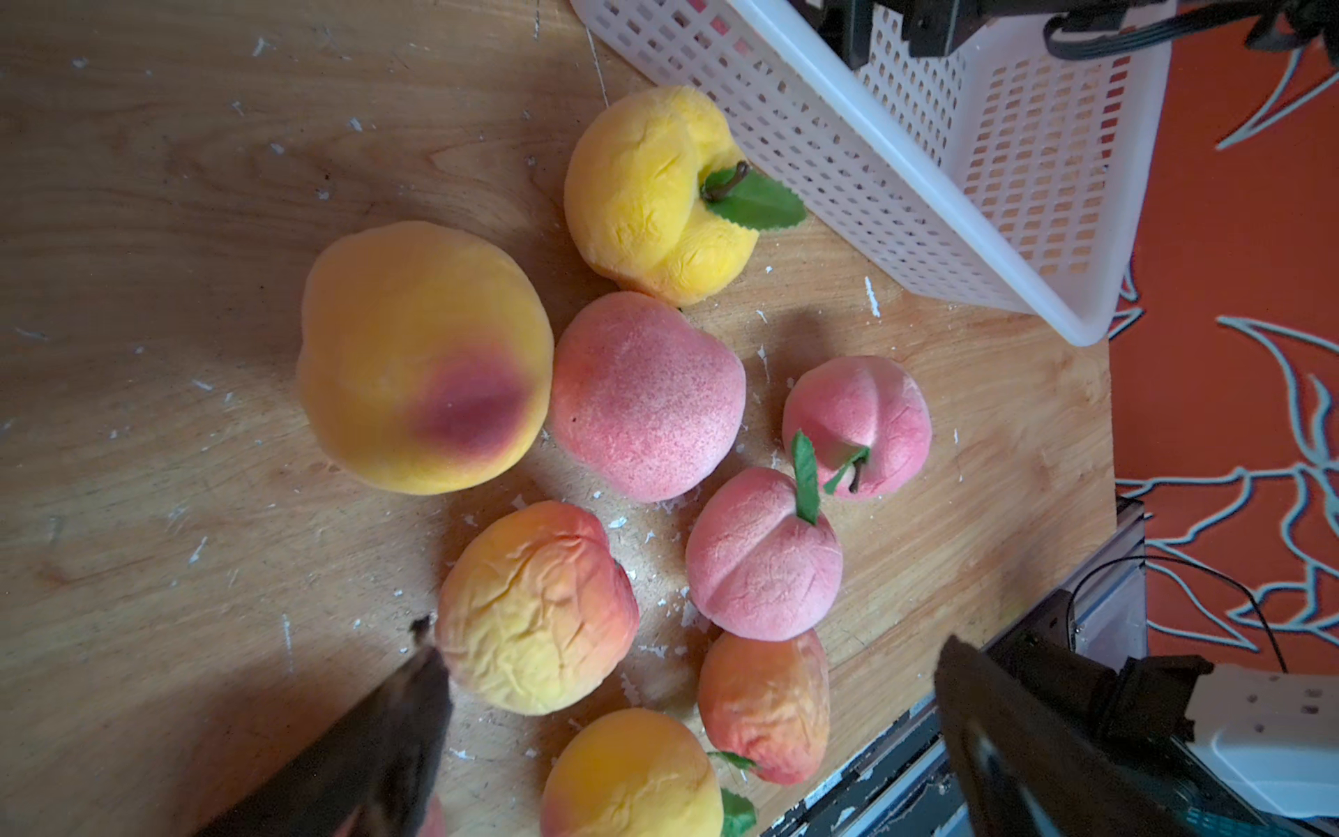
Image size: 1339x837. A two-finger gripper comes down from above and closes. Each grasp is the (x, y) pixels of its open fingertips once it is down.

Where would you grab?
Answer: [[416, 681], [632, 527]]

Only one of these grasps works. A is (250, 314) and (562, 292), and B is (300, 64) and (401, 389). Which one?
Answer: A

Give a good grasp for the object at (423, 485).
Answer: [[262, 335], [570, 379]]

